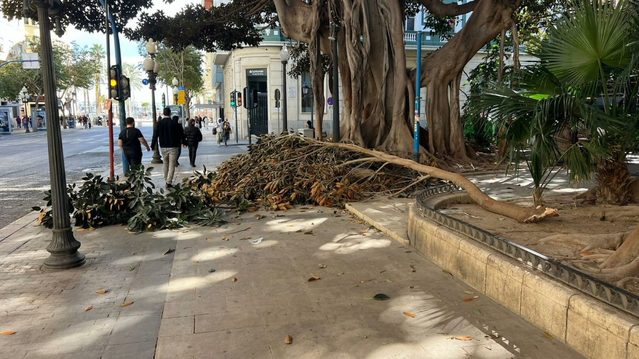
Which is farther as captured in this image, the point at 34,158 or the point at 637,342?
the point at 34,158

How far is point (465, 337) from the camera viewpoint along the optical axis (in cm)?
365

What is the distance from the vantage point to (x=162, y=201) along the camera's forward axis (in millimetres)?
7766

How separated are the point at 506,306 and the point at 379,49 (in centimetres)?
929

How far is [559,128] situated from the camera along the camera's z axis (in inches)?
213

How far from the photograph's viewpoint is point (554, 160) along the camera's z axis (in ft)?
17.3

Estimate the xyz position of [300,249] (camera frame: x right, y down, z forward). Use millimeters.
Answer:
(-247, 911, 6223)

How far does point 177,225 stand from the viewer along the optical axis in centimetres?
754

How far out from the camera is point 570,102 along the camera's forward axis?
4.85 metres

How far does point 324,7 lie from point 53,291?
9.87 m

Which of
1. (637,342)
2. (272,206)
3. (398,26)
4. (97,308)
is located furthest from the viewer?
(398,26)

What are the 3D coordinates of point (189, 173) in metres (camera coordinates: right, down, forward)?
(-4.03, -0.18, 14.76)

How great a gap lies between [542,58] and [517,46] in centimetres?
859

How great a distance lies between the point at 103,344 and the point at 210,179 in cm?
646

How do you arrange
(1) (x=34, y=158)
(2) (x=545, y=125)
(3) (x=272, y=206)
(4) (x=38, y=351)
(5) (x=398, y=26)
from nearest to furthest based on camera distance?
(4) (x=38, y=351) < (2) (x=545, y=125) < (3) (x=272, y=206) < (5) (x=398, y=26) < (1) (x=34, y=158)

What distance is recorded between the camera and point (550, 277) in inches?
145

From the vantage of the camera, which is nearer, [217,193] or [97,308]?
[97,308]

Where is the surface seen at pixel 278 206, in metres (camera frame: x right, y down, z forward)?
(-0.77, 0.50, 8.85)

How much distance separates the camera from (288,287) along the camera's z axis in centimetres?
480

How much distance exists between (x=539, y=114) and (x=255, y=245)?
3824 millimetres

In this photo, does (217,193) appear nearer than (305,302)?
No

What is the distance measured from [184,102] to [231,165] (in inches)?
1118

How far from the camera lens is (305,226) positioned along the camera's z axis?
750 cm
